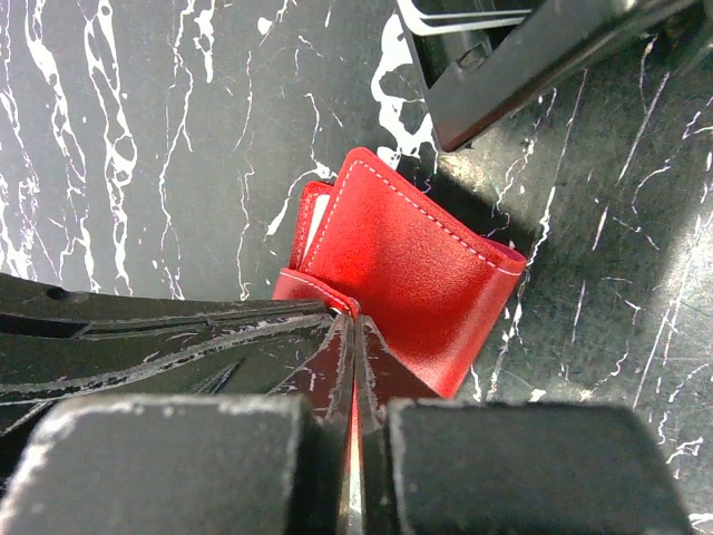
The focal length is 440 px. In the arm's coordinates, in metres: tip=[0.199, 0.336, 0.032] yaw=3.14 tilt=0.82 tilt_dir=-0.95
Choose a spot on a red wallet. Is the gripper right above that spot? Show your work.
Red wallet: at (380, 253)
Spot straight below the gripper: (384, 313)
Error right in the image ≈ 0.010 m
Error up in the image ≈ 0.027 m
Image right, in the arm's axes = (cos(yaw), sin(yaw)) = (cos(3.14), sin(3.14)) = (-1.000, 0.002)
Image up, in the arm's axes = (-sin(yaw), cos(yaw)) = (-0.002, -1.000)
Move = error right * image right + error up * image up = 0.010 * (-1.000, 0.002) + 0.027 * (-0.002, -1.000) = (-0.010, -0.027) m
New position = tip + move = (0.199, 0.336) + (-0.010, -0.027) = (0.189, 0.309) m
Distance to move = sqrt((-0.010)^2 + (-0.027)^2) = 0.029 m
Lined up (within 0.02 m)? 0.029 >= 0.02, so no
